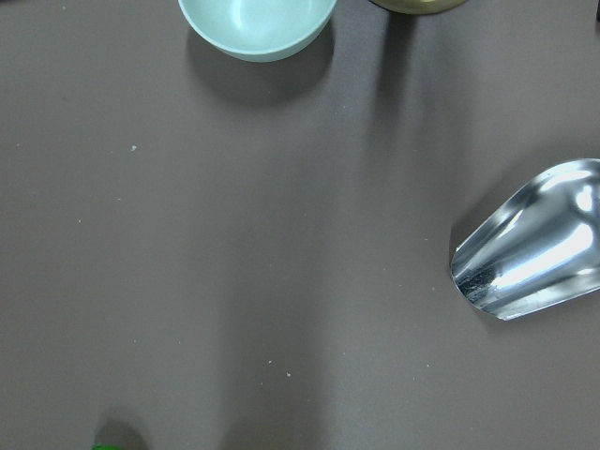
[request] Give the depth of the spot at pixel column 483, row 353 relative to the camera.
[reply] 14.2 inches
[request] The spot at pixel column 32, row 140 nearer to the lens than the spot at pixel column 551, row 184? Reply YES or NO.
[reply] NO
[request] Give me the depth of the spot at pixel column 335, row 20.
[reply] 15.4 inches
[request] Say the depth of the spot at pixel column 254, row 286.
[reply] 15.0 inches
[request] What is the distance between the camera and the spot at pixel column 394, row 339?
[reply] 14.5 inches
